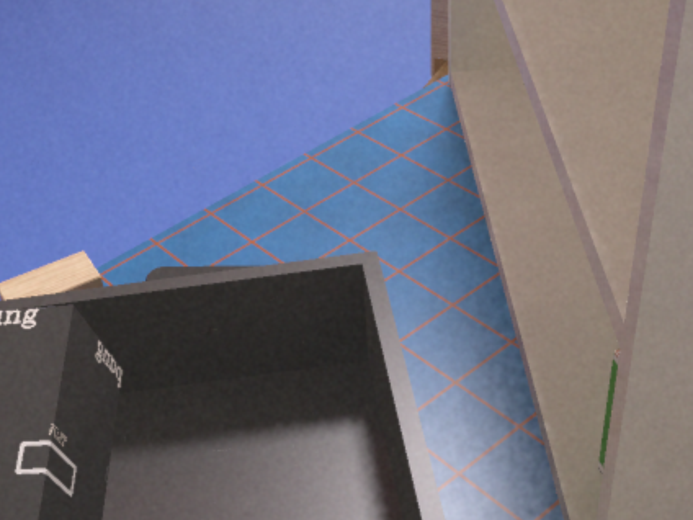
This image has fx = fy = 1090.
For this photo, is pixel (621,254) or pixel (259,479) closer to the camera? Pixel (621,254), I think.
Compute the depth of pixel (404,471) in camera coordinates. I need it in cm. I'd estimate 49.9 cm.
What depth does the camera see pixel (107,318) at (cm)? Its depth is about 58.1 cm.
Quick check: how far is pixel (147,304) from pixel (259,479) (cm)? About 11.0 cm.
